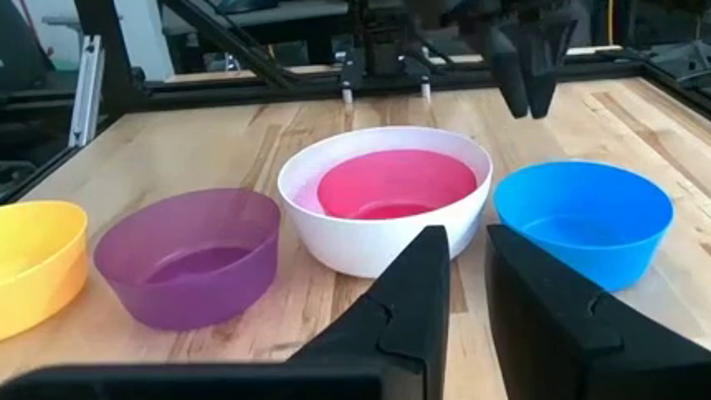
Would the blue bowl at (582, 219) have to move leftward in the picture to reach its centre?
yes

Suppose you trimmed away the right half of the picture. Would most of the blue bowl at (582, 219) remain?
no

